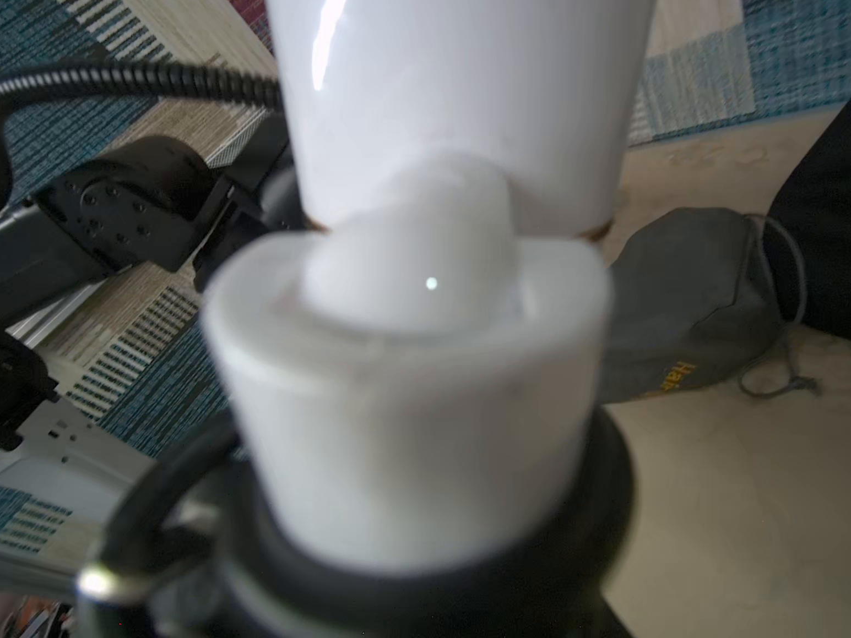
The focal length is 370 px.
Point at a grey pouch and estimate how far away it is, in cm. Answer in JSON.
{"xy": [697, 322], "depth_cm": 26.9}
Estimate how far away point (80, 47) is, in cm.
57.3
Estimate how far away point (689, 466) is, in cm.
30.5
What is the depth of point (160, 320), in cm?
67.2
